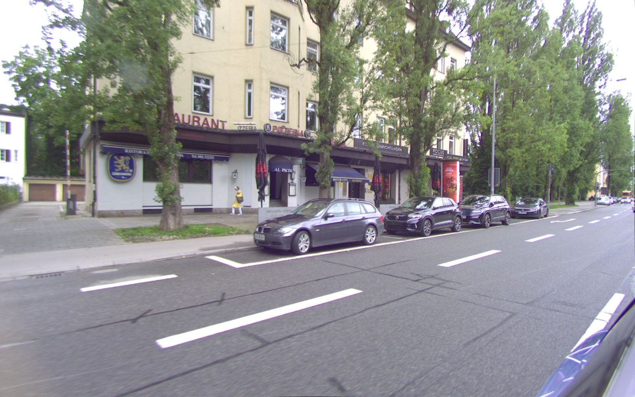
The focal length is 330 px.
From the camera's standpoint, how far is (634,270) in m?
6.54

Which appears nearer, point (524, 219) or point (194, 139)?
point (194, 139)

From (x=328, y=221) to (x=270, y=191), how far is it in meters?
14.5

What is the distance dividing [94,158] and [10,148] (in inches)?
1362

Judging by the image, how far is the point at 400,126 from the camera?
20.0 meters

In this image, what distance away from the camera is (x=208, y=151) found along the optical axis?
19.0 metres

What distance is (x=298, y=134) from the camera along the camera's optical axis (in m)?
20.3

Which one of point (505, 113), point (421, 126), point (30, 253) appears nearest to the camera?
point (30, 253)

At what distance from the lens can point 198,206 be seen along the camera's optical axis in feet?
62.1

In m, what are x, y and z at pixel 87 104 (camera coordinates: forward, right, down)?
(10.55, -7.26, -2.78)

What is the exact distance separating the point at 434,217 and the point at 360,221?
4507mm

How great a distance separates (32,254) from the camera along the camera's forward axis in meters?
7.72

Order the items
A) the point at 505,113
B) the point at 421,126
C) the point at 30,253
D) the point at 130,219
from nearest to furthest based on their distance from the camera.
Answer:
the point at 30,253, the point at 130,219, the point at 421,126, the point at 505,113

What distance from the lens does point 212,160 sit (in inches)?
768

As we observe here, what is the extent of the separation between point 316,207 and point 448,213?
6.18 meters

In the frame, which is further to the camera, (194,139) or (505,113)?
(505,113)

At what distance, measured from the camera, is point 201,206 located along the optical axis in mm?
18999

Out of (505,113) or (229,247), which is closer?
(229,247)

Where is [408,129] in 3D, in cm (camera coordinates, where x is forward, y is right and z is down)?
(1967, 572, -377)

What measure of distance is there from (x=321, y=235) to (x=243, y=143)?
38.2 feet

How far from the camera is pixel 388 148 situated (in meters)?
27.9

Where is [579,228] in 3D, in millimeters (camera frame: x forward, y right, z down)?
(15396, 12509, 1517)

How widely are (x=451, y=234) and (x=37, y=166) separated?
52498 mm
